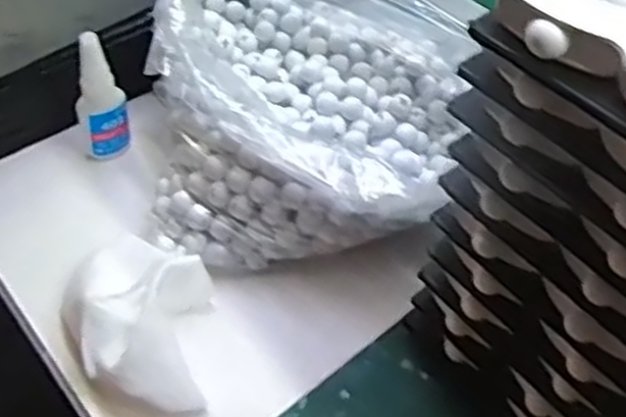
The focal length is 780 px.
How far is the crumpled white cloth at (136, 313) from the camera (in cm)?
46.9
